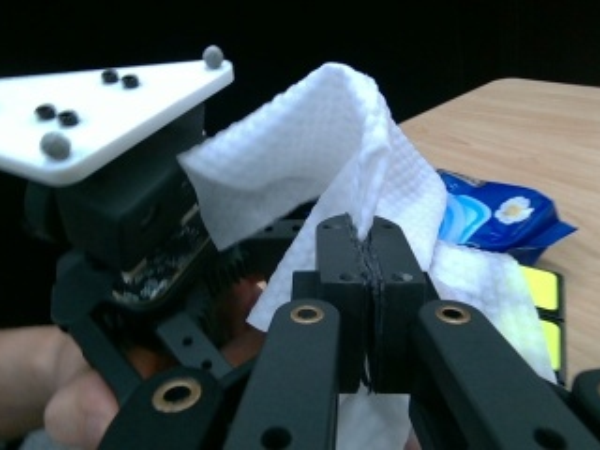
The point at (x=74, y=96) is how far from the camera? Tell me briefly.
The point at (x=74, y=96) sits about 109 mm away.
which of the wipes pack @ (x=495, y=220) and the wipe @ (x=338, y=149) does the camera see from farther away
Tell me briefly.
The wipes pack lies farther out.
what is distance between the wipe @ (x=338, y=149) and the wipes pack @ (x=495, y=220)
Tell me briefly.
Approximately 192 mm.
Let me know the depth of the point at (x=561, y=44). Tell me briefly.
1173 mm.
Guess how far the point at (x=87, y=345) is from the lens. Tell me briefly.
Roughly 124 mm from the viewpoint.
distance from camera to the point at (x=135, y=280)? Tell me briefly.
The camera is 128 mm from the point at (x=135, y=280).
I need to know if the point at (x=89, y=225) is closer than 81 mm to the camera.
No
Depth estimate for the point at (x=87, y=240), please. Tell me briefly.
Approximately 118 mm.
